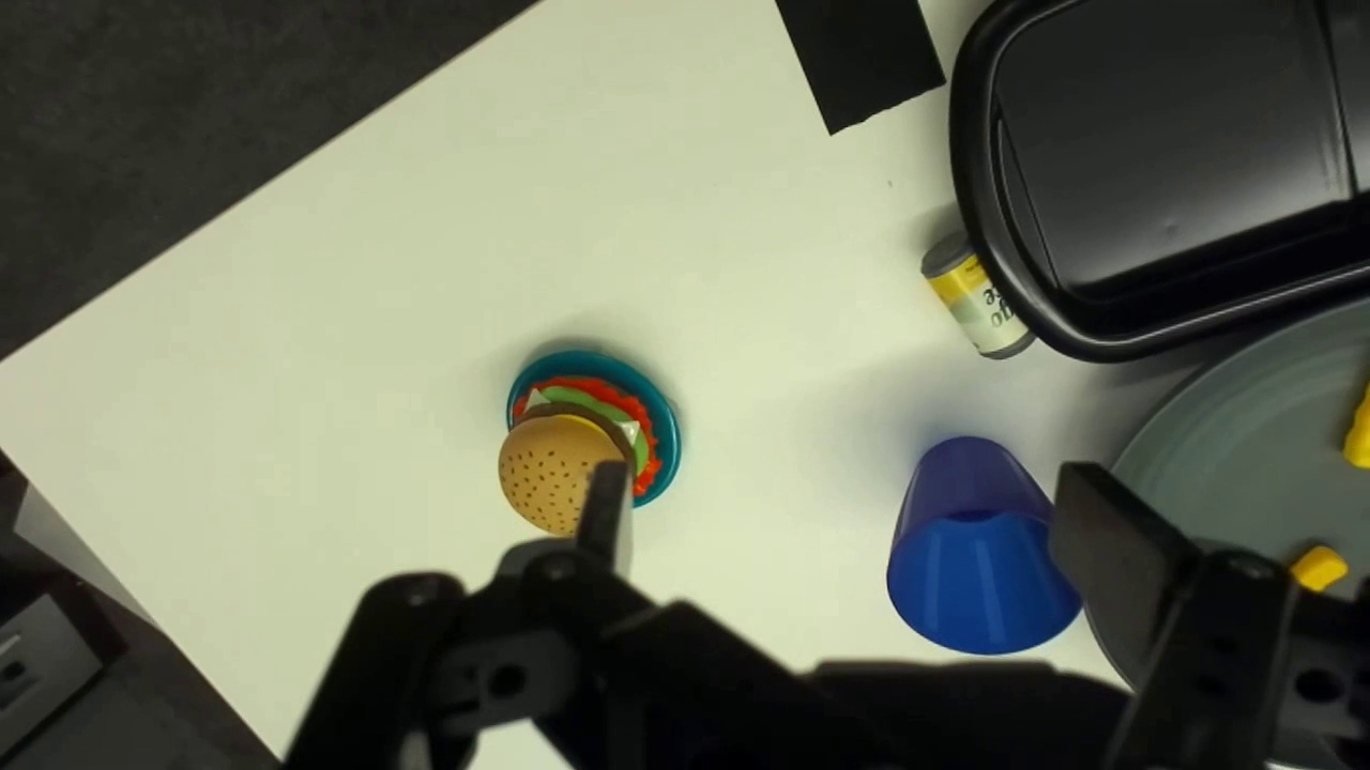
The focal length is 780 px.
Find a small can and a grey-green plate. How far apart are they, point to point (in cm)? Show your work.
Small can: at (954, 271), depth ≈ 32.2 cm
Grey-green plate: at (1234, 466), depth ≈ 35.2 cm
Difference in the image plane ≈ 16.0 cm
Depth difference = 35.2 - 32.2 = 3.0 cm
Total distance = sqrt(difference in the image plane^2 + depth difference^2) = sqrt(16.0^2 + 3.0^2) = 16.3 cm
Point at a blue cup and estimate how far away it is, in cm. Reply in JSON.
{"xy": [982, 595], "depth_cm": 36.2}
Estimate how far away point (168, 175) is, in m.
1.257
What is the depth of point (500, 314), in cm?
41.6
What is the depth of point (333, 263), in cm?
42.9
